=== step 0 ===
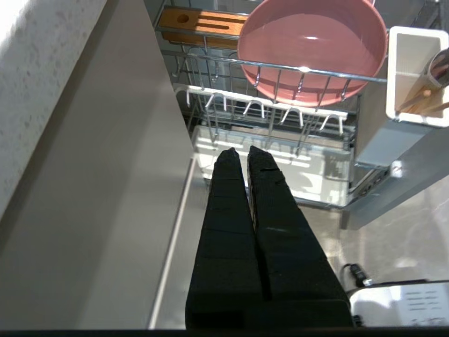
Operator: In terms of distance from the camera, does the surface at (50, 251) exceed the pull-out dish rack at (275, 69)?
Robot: no
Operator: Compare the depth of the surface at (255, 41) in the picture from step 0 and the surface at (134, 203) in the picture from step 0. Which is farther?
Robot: The surface at (255, 41) in the picture from step 0 lies farther out.
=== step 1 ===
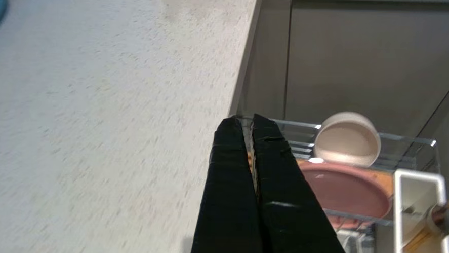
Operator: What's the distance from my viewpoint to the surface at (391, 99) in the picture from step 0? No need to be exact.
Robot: The surface at (391, 99) in the picture from step 0 sits about 40 centimetres away.
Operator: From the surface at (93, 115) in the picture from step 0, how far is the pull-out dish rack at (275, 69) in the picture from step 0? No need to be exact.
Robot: Somewhere around 33 centimetres.
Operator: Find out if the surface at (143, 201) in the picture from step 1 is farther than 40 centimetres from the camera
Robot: no
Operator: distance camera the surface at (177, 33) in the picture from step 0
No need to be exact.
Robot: Around 48 centimetres.
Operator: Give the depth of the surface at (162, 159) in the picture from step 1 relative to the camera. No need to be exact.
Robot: About 31 centimetres from the camera.
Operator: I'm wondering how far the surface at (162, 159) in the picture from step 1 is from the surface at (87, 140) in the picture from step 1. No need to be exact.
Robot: Looks like 8 centimetres.
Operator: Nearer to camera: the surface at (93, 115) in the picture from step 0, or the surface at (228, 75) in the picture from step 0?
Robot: Looks like the surface at (93, 115) in the picture from step 0.
